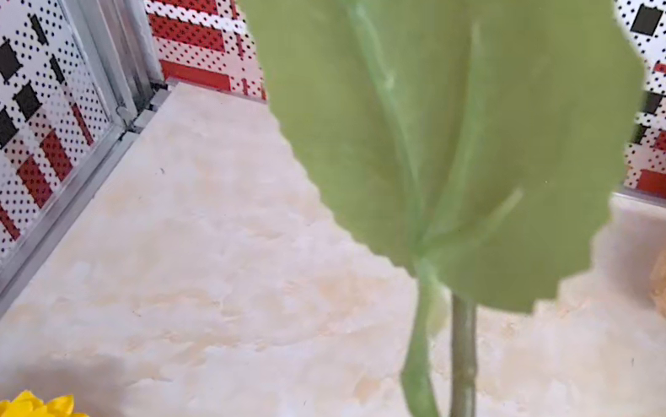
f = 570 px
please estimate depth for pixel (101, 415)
37.9 cm, roughly.
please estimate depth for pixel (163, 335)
41.4 cm, roughly.
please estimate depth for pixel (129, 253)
46.1 cm, roughly.
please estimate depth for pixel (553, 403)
36.3 cm, roughly.
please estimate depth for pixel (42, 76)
53.5 cm, roughly.
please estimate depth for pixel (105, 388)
39.1 cm, roughly.
